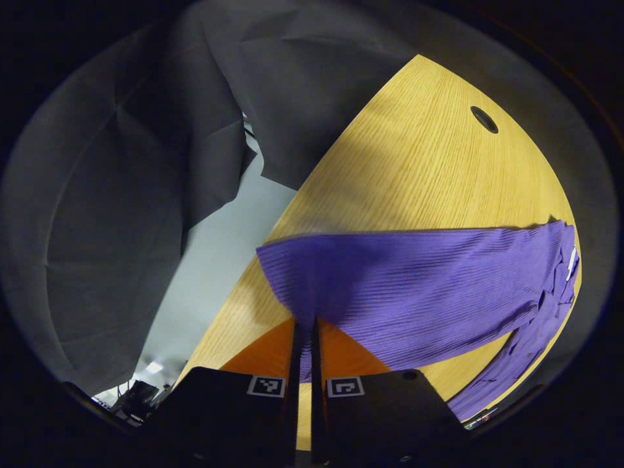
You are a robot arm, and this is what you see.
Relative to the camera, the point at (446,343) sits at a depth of 154mm.
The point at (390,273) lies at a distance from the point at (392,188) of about 79mm.
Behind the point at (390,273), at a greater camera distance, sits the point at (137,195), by 194mm.
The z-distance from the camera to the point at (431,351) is 151mm.
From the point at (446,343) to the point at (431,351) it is 22mm.
